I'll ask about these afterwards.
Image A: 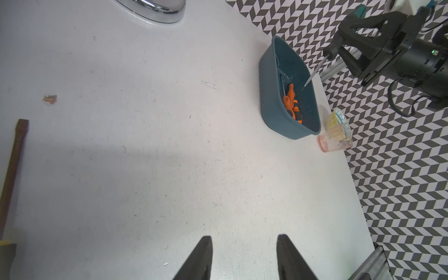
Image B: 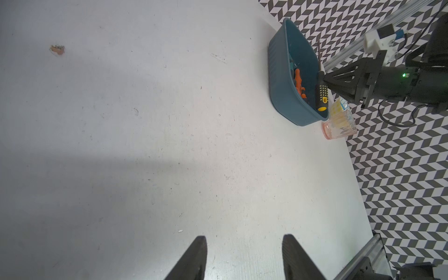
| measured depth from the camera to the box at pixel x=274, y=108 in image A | 0.329 m |
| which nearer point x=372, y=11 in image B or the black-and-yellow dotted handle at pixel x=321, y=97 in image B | the black-and-yellow dotted handle at pixel x=321, y=97 in image B |
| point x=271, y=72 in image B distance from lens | 0.357 m |
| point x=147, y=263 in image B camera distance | 0.147 m |
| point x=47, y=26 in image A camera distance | 0.184 m |
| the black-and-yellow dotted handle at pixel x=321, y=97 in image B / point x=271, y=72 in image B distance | 0.140 m |
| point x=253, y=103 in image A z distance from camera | 0.373 m |
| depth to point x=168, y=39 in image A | 0.286 m |
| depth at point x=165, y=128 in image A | 0.228 m |
